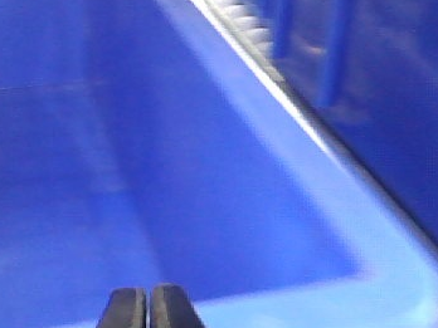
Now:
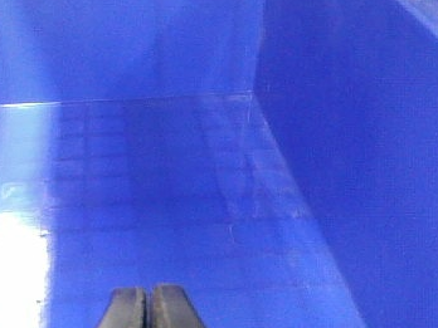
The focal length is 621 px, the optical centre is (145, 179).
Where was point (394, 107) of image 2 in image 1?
[162, 82]
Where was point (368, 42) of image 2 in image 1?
[143, 26]
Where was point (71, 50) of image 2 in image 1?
out of view
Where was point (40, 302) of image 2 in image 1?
out of view
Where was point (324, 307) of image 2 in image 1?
[130, 269]
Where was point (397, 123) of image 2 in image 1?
[165, 96]
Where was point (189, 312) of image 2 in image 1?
on the gripper
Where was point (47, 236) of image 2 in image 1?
out of view
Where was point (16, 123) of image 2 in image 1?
out of view
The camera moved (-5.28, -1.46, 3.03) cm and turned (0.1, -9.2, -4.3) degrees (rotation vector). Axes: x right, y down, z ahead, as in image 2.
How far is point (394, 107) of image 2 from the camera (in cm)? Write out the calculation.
Same point in image 1: (162, 82)
Lens distortion: small
Corrected for the turn = (162, 82) rotated by (-0.1, 9.2, 4.3) degrees = (270, 87)
Parallax in x = 270 - 394 = -124 px
Pixels from centre = 270 - 145 = 125 px
Depth = (focal length · move right - pixels from centre · move ahead) / parallax = (621 · (-5.28) - 125 · 3.03) / (-124) = (-3278.88 - 378.75) / (-124) = -3657.63 / (-124) = 29.5 cm
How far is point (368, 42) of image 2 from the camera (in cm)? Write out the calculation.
Same point in image 1: (143, 26)
Lens distortion: small
Corrected for the turn = (143, 26) rotated by (-0.1, 9.2, 4.3) degrees = (255, 29)
Parallax in x = 255 - 368 = -113 px
Pixels from centre = 255 - 145 = 110 px
Depth = (focal length · move right - pixels from centre · move ahead) / parallax = (621 · (-5.28) - 110 · 3.03) / (-113) = (-3278.88 - 333.3) / (-113) = -3612.18 / (-113) = 32.0 cm
